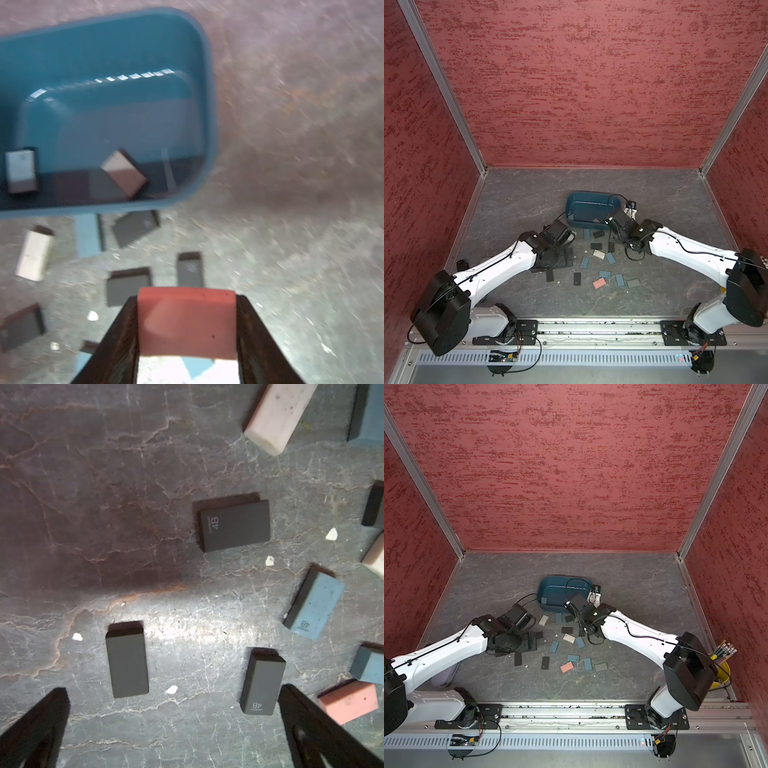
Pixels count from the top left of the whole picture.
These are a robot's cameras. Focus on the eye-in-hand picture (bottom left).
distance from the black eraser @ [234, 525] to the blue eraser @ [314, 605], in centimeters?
8.1 cm.
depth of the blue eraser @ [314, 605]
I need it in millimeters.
153 mm.
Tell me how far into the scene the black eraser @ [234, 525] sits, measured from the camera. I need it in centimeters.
13.5 cm.
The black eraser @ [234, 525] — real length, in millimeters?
46 mm.
